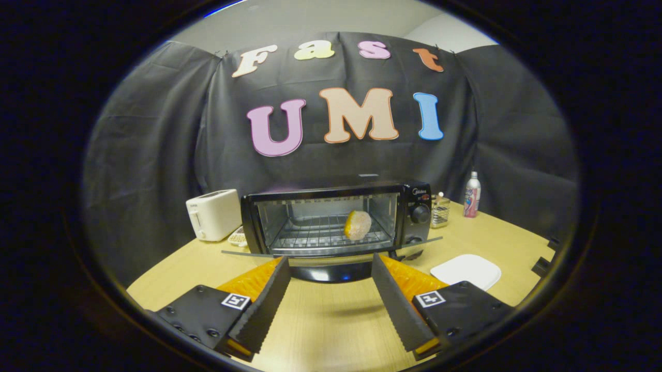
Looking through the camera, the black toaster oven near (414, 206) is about 268mm away.
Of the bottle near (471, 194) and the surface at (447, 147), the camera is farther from the surface at (447, 147).
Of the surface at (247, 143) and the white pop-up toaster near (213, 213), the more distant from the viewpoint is the surface at (247, 143).
